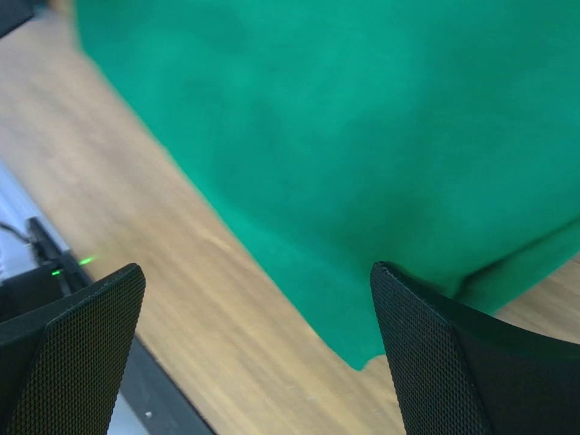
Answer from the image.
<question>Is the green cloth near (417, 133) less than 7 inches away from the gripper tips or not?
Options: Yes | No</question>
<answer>Yes</answer>
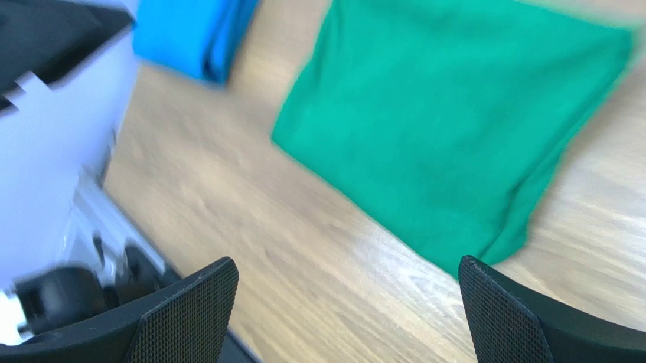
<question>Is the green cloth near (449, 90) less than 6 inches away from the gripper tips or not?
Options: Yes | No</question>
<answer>No</answer>
